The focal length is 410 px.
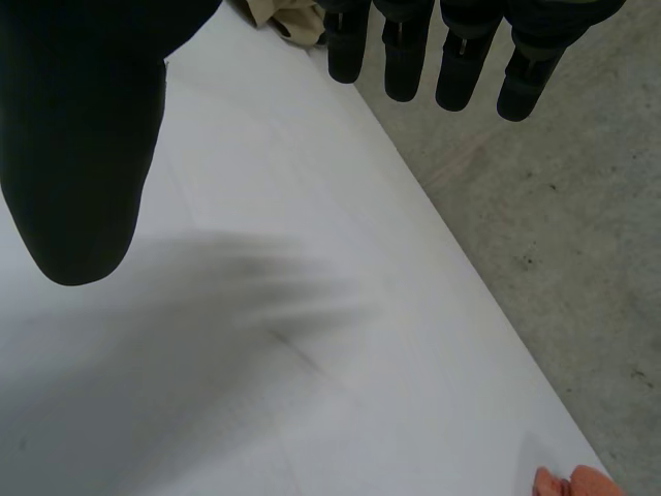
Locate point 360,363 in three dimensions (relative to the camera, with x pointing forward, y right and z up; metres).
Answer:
(0.279, 0.023, -0.081)

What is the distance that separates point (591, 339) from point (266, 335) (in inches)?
21.55

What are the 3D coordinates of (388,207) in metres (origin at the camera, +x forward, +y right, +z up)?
(0.520, 0.079, 0.048)

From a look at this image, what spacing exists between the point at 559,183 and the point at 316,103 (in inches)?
15.05

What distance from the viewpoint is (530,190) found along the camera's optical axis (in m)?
0.63

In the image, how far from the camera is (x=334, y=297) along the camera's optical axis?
30.3 cm

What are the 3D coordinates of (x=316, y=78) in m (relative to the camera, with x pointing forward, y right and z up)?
(0.634, -0.016, 0.260)

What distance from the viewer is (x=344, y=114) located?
63.0 centimetres

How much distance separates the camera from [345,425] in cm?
23.3

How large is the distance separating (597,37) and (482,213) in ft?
0.98

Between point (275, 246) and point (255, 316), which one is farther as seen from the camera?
point (275, 246)

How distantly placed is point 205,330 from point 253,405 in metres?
0.04

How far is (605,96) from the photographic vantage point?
0.58 metres

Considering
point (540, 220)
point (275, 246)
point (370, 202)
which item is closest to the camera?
point (275, 246)

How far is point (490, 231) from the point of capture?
66.7 centimetres

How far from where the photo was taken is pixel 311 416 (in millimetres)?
218

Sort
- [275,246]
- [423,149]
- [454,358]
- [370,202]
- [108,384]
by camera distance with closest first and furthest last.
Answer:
1. [108,384]
2. [275,246]
3. [454,358]
4. [370,202]
5. [423,149]

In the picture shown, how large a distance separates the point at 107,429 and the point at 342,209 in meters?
0.30

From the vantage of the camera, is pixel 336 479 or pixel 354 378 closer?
pixel 336 479

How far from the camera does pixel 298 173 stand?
38.3cm

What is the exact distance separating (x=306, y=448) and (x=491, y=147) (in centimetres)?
60.6

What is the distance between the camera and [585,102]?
59.5cm
